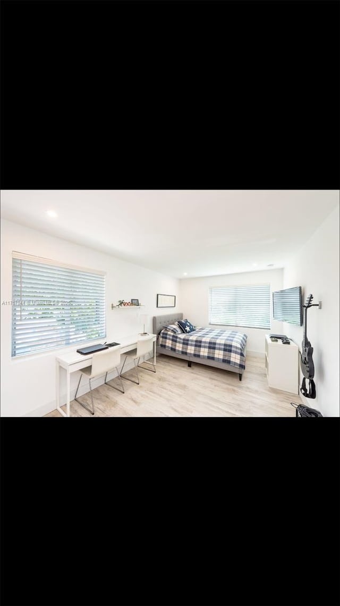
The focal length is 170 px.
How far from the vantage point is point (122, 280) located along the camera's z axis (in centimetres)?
322

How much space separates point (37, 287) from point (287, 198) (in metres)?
2.66

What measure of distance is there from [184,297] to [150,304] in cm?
154

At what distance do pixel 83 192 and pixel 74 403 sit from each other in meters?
2.46

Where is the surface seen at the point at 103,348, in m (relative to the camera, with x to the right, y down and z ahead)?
(-0.98, 0.67, 2.43)

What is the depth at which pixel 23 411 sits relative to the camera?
6.05ft

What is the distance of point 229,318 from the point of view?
4715mm

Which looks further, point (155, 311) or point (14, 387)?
point (155, 311)

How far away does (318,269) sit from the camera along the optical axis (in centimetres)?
182

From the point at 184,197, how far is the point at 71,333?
7.40 ft

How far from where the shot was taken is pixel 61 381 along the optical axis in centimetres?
220

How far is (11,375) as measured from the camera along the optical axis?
1.77 metres

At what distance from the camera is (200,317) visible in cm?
509

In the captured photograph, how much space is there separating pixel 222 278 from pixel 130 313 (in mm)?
2808

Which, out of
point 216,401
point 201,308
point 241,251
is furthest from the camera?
point 201,308

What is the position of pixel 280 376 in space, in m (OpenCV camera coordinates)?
(1.72, 1.14, 2.59)

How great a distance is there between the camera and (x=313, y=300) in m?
1.95

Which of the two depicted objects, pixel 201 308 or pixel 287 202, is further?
pixel 201 308

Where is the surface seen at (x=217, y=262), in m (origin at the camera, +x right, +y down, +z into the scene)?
(0.96, -0.82, 3.36)

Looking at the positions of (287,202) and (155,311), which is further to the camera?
(155,311)

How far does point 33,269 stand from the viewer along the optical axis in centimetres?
194

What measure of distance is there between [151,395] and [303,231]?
289 centimetres

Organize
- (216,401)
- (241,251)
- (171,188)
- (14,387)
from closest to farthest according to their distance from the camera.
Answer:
(171,188) < (14,387) < (216,401) < (241,251)
